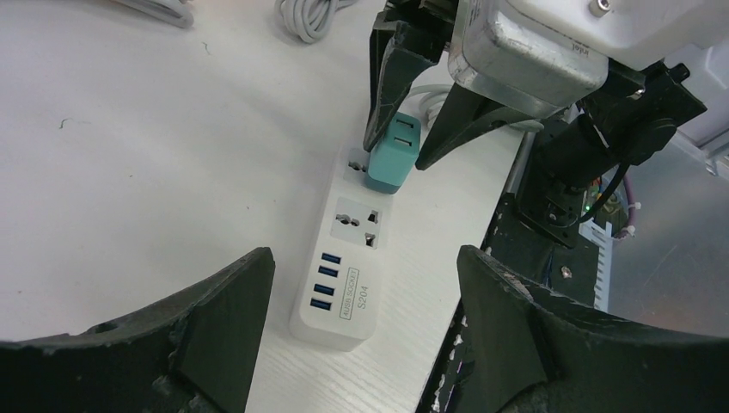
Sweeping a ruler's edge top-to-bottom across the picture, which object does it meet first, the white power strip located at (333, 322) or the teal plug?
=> the teal plug
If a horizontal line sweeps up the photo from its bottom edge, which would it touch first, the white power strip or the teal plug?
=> the white power strip
